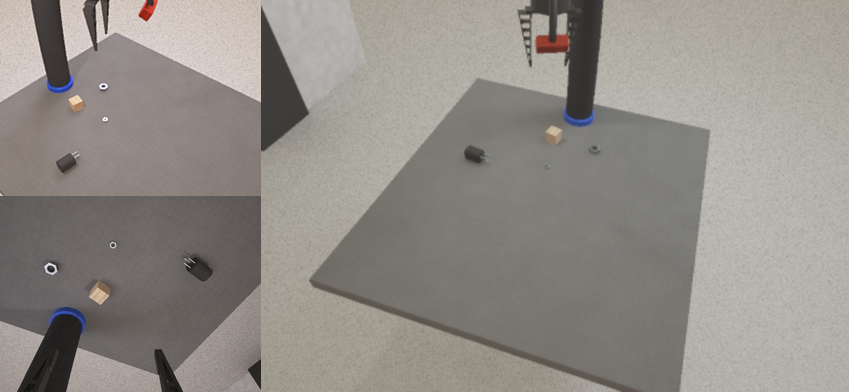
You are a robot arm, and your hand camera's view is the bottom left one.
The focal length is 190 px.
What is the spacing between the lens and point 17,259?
0.402 metres

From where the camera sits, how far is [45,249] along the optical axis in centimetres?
39.4

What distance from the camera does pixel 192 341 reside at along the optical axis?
54.7 centimetres

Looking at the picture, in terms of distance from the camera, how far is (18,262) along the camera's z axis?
0.406 m

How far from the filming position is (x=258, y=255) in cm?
42.1

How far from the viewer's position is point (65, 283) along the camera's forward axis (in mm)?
438
